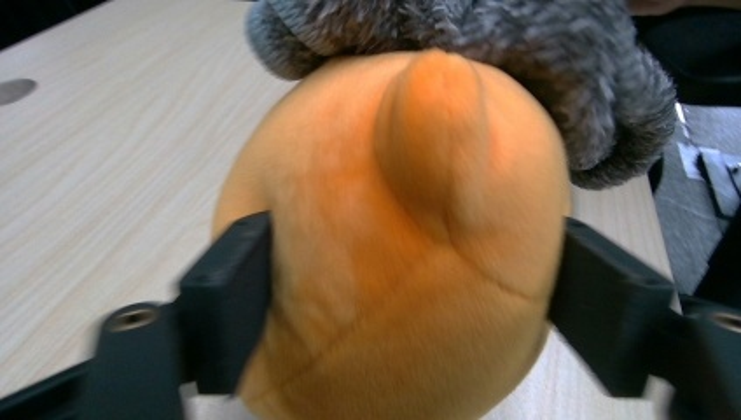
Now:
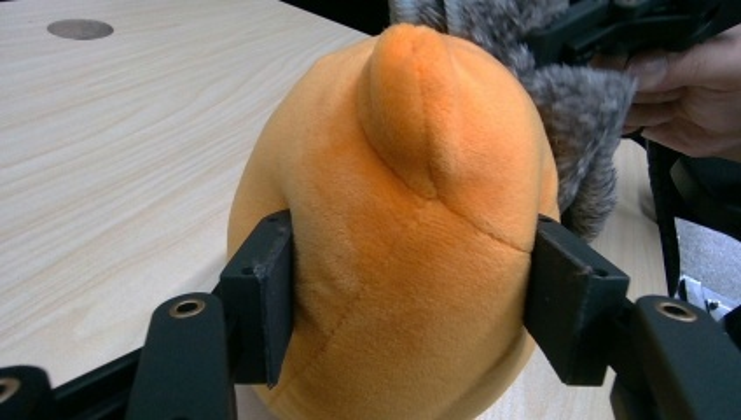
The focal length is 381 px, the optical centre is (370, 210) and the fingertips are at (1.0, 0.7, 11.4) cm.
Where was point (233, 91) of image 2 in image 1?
[169, 111]
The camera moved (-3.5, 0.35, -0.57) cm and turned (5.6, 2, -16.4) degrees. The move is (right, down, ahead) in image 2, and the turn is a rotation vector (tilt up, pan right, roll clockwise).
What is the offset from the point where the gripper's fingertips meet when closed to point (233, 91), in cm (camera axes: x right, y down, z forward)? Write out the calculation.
In image 1: (169, 111)
Lens distortion: small
With the camera's turn undone = (169, 111) rotated by (-5.6, -2, 16.4) degrees = (188, 94)
Disparity in x = 188 − 233 = -45 px
Pixels from centre = 188 − 370 = -182 px
Depth = (focal length × move right − pixels from centre × move ahead) / disparity = (381 × (-3.5) − (-182) × (-0.57)) / (-45) = (-1333.5 − 103.74) / (-45) = -1437.24 / (-45) = 31.9 cm
Right of the camera = (x − centre x) × depth / focal length = (233 − 370) × 31.9 / 381 = -11.5 cm
Down from the camera = (y − centre y) × depth / focal length = (91 − 210) × 31.9 / 381 = -10.0 cm
Offset = (right, down, depth) − fingertips = (-11.5, -10.0, 31.9) − (1.0, 0.7, 11.4) = (-12.5, -10.7, 20.5) cm
Between the fingers? no
